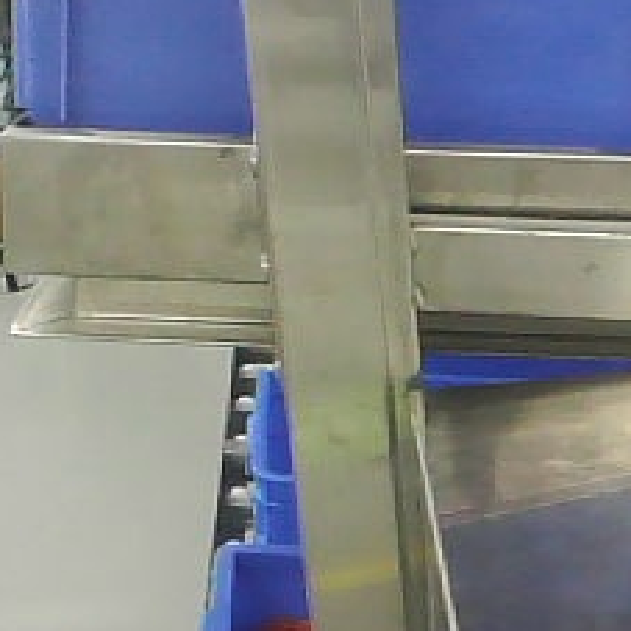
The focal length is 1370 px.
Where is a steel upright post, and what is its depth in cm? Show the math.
Position in the image: (326, 229)
Opposite edges: (269, 237), (410, 224)
Span in the image = √((410 - 269)² + (237 - 224)²) = 142 px
Physical span ≈ 6.2 cm
Depth = focal length · physical span / span in the image = 1370 · 6.2 / 142 = 59.8 cm
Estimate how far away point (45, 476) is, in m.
2.337
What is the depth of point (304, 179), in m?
0.596
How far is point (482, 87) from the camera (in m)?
0.666
